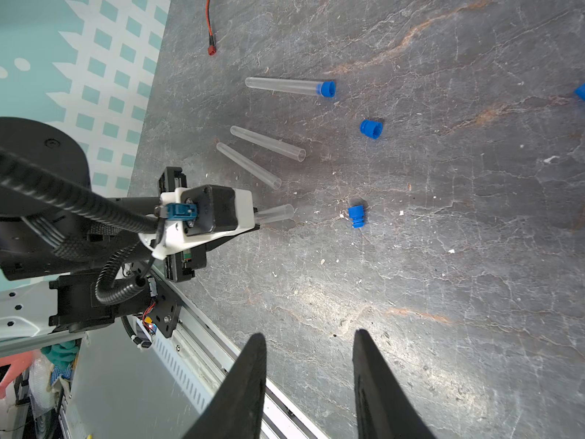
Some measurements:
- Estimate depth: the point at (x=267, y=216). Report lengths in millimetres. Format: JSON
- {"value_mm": 341}
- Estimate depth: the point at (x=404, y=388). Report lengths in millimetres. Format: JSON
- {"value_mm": 224}
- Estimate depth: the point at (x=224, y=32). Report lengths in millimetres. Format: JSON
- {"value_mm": 436}
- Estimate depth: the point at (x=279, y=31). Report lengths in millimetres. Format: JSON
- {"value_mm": 353}
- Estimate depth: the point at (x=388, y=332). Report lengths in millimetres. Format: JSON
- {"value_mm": 236}
